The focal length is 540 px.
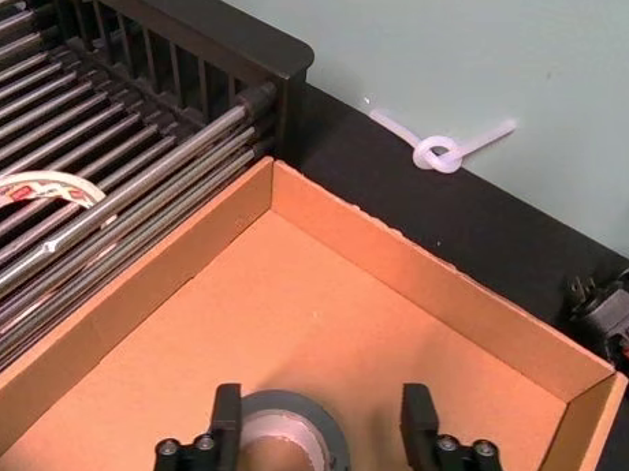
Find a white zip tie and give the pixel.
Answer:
(445, 153)

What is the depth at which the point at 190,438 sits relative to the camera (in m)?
0.233

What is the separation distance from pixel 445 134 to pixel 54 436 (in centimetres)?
27.6

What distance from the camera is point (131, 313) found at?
0.827 feet

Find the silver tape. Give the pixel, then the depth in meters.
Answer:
(301,406), 0.221 meters

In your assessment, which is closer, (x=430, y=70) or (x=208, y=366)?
(x=208, y=366)

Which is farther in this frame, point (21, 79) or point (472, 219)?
point (21, 79)

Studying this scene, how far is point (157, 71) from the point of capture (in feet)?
1.114

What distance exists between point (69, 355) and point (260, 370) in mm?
85

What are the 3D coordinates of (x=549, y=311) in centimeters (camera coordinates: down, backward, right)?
(4.1, -29.1, 12.6)

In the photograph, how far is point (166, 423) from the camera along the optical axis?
23.6 cm

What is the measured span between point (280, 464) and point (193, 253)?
110 millimetres

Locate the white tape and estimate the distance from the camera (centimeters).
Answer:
[2, 187], 28.4 centimeters

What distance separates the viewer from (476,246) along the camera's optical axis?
0.315 meters

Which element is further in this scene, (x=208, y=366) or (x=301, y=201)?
(x=301, y=201)

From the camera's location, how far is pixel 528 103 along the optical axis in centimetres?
29.7

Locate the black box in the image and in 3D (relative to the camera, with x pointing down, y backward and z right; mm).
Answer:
(179, 10), at (-121, -288, -72)

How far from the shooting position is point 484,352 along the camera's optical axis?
272 mm

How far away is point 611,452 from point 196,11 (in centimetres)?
30.1

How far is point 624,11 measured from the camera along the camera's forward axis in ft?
0.793

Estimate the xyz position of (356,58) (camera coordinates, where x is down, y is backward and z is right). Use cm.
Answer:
(-11.8, -35.9, 2.8)

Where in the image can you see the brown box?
(275, 303)
